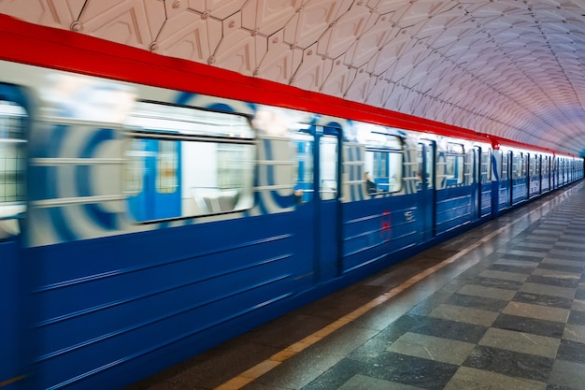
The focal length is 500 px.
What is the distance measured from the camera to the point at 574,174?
4459cm

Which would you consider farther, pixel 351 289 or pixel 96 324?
pixel 351 289

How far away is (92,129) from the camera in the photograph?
3.22 m

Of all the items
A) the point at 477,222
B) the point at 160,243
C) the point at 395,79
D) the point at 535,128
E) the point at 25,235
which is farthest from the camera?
the point at 535,128

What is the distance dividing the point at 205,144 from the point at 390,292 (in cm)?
335

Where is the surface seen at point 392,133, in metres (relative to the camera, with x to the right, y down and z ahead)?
(1.51, -0.94, 7.65)

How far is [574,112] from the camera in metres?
27.1

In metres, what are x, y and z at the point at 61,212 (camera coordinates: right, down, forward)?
(-1.39, 0.11, 3.04)

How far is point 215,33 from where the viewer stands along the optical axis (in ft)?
17.3

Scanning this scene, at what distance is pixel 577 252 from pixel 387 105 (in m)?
4.52

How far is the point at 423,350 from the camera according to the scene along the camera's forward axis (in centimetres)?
441

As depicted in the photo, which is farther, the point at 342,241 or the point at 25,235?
the point at 342,241

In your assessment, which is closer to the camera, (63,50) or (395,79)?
(63,50)

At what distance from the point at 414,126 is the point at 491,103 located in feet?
34.1

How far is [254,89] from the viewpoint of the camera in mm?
4773

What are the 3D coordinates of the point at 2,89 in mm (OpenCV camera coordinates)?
(-1587, -577, 2760)

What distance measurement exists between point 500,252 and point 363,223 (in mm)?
3786

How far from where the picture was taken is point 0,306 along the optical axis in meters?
2.71

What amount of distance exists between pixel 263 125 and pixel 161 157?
46.2 inches

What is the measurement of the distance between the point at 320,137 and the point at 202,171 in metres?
1.83

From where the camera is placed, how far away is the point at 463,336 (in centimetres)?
477

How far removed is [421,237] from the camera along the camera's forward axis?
9133 mm

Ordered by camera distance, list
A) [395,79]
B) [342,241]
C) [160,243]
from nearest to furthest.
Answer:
[160,243], [342,241], [395,79]
